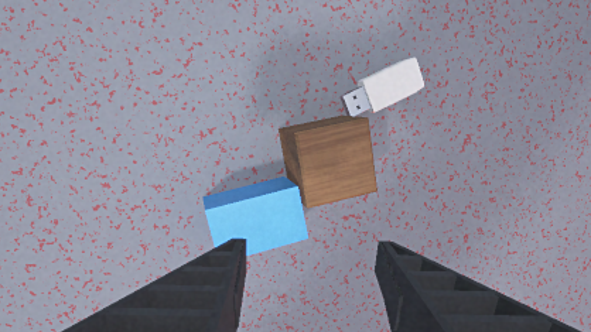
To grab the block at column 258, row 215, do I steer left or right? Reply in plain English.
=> In this image, the block at column 258, row 215 sits on the gripper's left.
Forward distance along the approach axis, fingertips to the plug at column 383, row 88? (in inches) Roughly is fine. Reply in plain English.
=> The approach-axis offset between the TCP and the plug at column 383, row 88 is 4 in.
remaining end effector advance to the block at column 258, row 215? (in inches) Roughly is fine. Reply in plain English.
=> Projected onto the approach axis, the distance from the fingertips to the block at column 258, row 215 comes to 2 in.
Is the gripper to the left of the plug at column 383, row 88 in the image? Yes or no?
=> Yes
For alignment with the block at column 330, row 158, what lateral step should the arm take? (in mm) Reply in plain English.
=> Relative to the jaws, the side-to-side position of the block at column 330, row 158 is 11 mm to the right.
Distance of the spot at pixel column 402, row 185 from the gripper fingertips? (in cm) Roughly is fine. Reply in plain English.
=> The Euclidean distance from the gripper fingertips to the spot at pixel column 402, row 185 is 12 cm.
